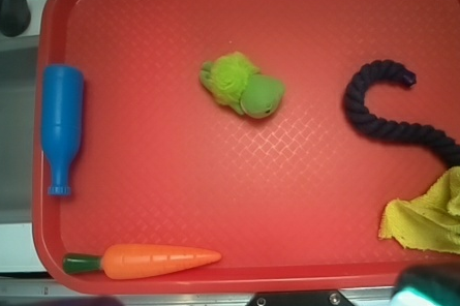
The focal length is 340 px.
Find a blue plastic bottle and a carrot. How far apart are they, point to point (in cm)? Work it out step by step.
Blue plastic bottle: at (62, 125), depth ≈ 28.1 cm
Carrot: at (152, 258), depth ≈ 27.6 cm
Difference across the image ≈ 13.7 cm
Depth difference = 28.1 - 27.6 = 0.5 cm
Total distance = √(difference across the image² + depth difference²) = √(13.7² + 0.5²) = 13.7 cm
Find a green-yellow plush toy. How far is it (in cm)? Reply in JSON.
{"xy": [245, 86], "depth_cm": 29.1}
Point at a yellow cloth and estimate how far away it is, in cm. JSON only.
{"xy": [448, 211], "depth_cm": 28.2}
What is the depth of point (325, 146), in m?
0.30
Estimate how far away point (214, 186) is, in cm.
30.1
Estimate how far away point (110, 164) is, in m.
0.30
